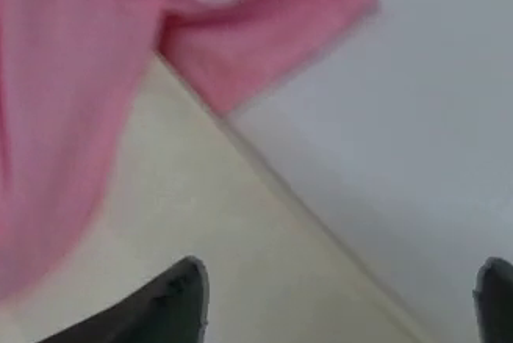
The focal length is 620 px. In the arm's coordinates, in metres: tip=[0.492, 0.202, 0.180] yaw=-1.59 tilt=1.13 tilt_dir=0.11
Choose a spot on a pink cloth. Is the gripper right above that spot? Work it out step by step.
Pink cloth: at (36, 86)
Where the gripper would land: (439, 311)
Gap right in the picture ≈ -0.193 m
Gap up in the picture ≈ 0.114 m
Picture right, in the arm's axes = (cos(yaw), sin(yaw)) = (cos(-1.59), sin(-1.59)) = (-0.019, -1.000)
Picture up, in the arm's axes = (-sin(yaw), cos(yaw)) = (1.000, -0.019)
Move = gap right · picture right + gap up · picture up = -0.193 · (-0.019, -1.000) + 0.114 · (1.000, -0.019) = (0.118, 0.191) m
Goal = tip + move = (0.492, 0.202) + (0.118, 0.191) = (0.610, 0.393) m
Distance to move = √(0.118² + 0.191²) = 0.225 m
Lined up (within 0.02 m)? 0.225 ≥ 0.02, so no
